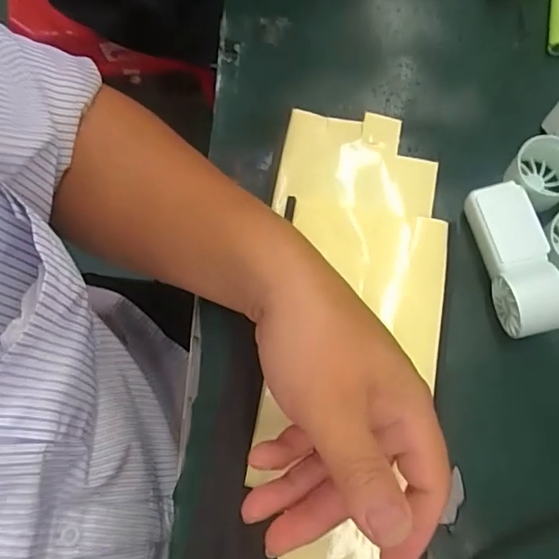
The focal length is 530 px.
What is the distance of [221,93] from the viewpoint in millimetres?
383

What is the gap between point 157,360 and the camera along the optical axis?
47.2 centimetres

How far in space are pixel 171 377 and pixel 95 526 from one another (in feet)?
0.563

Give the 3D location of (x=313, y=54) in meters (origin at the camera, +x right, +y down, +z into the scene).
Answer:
(0.025, -0.162, 0.375)

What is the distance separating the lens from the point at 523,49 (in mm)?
365

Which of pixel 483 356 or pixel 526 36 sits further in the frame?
pixel 526 36

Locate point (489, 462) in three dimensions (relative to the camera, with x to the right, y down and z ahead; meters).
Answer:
(0.123, 0.107, 0.301)

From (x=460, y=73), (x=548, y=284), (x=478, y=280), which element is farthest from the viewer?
(x=460, y=73)

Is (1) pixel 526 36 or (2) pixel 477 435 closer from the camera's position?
(2) pixel 477 435

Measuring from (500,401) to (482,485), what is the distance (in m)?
0.050

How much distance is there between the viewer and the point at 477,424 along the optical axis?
30.7cm

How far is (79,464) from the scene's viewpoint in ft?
0.955

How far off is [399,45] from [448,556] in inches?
13.12

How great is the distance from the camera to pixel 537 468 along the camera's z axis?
298 mm

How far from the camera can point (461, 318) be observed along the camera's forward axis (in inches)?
12.57

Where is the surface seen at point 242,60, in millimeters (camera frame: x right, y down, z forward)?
(-26, -158, 381)

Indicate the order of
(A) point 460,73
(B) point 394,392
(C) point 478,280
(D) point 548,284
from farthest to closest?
(A) point 460,73
(C) point 478,280
(D) point 548,284
(B) point 394,392

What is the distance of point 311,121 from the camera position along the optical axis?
36.2 centimetres

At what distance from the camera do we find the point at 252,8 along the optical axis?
397 mm

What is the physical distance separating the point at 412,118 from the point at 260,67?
116mm

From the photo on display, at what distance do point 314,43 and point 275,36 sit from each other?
0.100 feet

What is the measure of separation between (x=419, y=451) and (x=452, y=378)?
9.9cm

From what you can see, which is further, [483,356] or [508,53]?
[508,53]
